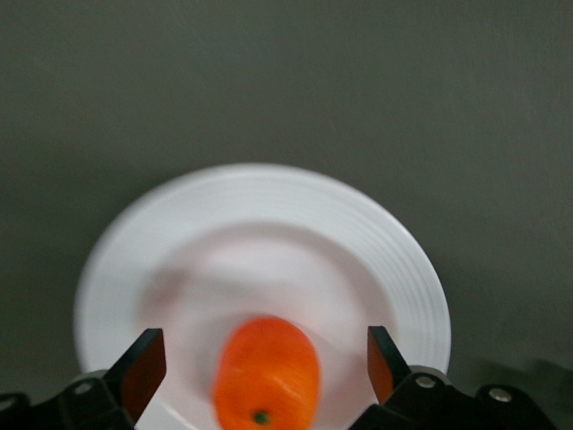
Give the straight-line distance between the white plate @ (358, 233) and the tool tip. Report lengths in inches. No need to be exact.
Roughly 3 inches.
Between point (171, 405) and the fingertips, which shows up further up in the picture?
The fingertips.
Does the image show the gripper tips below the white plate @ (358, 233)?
Yes.
